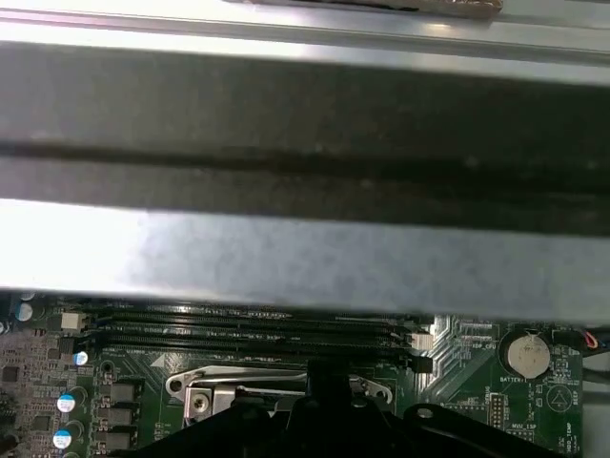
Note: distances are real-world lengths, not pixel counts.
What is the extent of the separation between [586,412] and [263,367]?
0.166 m

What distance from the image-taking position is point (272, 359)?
17.2 centimetres

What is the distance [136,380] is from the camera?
17.0 cm

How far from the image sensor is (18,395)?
0.168 metres

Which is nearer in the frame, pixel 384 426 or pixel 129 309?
pixel 384 426

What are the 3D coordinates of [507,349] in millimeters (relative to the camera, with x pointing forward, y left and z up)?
(172, -94, -53)

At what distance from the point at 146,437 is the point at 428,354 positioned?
134 mm

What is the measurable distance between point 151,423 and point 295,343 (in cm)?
7.4

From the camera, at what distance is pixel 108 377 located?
17.0 centimetres

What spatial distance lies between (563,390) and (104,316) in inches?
8.44

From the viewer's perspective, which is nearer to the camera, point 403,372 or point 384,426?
point 384,426

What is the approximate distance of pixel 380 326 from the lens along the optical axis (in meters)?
0.170

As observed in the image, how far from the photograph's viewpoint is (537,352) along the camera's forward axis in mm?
172

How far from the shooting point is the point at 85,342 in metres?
0.160

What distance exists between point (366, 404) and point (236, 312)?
0.076 metres

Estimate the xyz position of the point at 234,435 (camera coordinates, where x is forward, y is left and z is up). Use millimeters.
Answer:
(96, 17, -52)

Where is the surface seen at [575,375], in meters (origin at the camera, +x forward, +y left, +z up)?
(0.177, -0.129, -0.067)

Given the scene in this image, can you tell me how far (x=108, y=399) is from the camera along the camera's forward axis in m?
0.169

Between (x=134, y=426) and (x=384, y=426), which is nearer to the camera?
(x=384, y=426)

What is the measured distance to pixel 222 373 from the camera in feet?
0.560

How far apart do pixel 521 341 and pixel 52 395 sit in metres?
0.215
